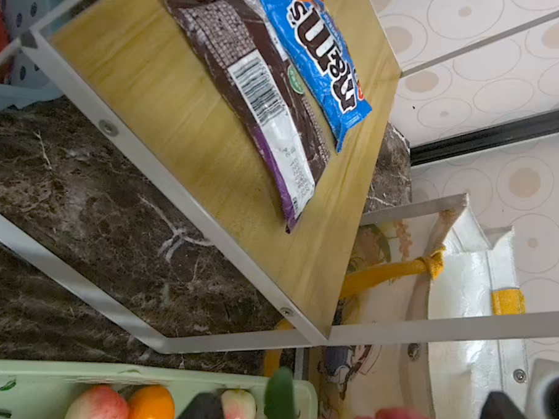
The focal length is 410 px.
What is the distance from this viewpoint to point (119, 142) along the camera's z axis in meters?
0.180

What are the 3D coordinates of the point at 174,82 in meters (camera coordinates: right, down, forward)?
(-0.046, -0.054, 0.195)

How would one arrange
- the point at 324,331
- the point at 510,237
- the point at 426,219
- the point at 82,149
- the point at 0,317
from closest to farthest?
the point at 324,331 < the point at 0,317 < the point at 82,149 < the point at 426,219 < the point at 510,237

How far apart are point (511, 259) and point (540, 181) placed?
0.372 metres

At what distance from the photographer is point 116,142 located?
18.0cm

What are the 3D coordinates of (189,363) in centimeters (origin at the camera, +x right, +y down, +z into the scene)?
(-7.2, 12.1, 37.5)

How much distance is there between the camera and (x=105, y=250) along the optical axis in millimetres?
336

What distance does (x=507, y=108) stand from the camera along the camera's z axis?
715 millimetres

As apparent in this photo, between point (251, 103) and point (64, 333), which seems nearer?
point (251, 103)

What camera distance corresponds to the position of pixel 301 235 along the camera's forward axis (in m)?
0.249

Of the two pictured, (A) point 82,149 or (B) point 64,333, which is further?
(A) point 82,149

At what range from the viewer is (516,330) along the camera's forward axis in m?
0.188

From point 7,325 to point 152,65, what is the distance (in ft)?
0.625

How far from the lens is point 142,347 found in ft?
1.138

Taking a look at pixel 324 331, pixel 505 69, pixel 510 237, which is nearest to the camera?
pixel 324 331

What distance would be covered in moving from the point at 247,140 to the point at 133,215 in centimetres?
16.7

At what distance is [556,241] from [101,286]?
70.7 centimetres

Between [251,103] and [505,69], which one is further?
[505,69]

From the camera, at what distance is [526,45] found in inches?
22.33

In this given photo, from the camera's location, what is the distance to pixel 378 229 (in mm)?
448

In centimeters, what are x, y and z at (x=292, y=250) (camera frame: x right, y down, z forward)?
(0.9, 2.1, 24.1)

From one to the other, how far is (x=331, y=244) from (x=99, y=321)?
0.177 metres

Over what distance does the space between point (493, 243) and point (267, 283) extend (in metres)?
0.285
